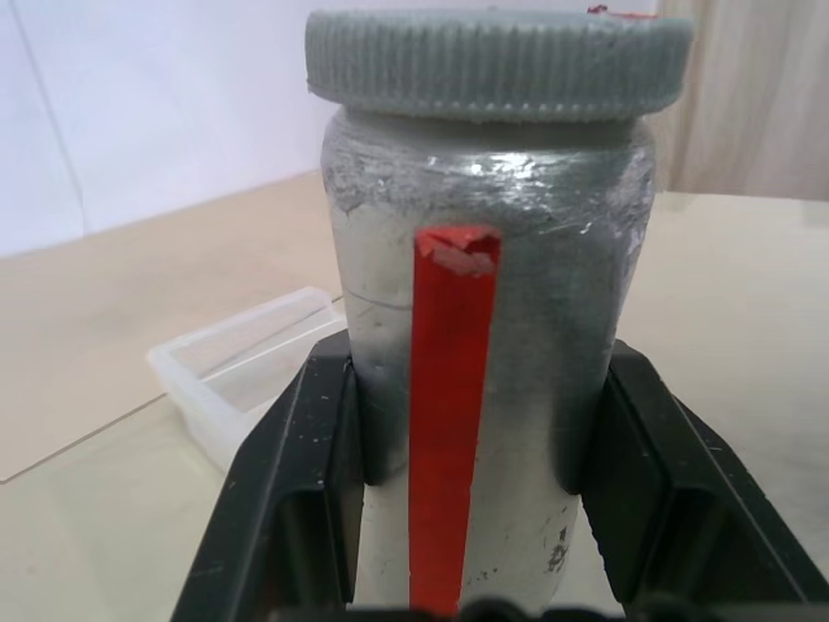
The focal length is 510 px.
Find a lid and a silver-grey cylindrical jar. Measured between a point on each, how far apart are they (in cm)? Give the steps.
Lid: at (631, 77), depth ≈ 5.5 cm
Silver-grey cylindrical jar: at (473, 122), depth ≈ 5.7 cm
Offset in the image plane ≈ 1.8 cm
Depth offset = 5.7 − 5.5 = 0.2 cm
Total distance = √(offset in the image plane² + depth offset²) = √(1.8² + 0.2²) = 1.8 cm
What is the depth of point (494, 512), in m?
0.076
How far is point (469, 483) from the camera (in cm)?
7.1
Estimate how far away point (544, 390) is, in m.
0.067
